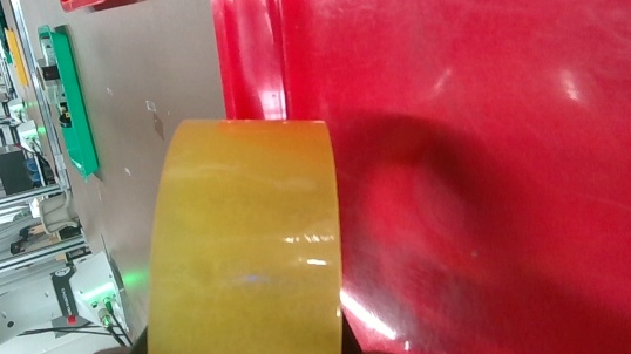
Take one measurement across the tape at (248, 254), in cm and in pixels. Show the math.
Real size ≈ 4.6 cm
Edge pixels: (150, 280), (340, 280)
Size in the image = 340 - 150 = 190 px
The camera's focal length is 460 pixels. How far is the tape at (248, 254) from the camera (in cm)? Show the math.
Depth = focal length * real size / size in the image = 460 * 4.6 / 190 = 11.1 cm
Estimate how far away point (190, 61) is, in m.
0.371
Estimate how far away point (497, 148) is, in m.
0.151
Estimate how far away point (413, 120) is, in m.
0.180
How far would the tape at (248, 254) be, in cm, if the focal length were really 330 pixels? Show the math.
Depth = focal length * real size / size in the image = 330 * 4.6 / 190 = 8.0 cm
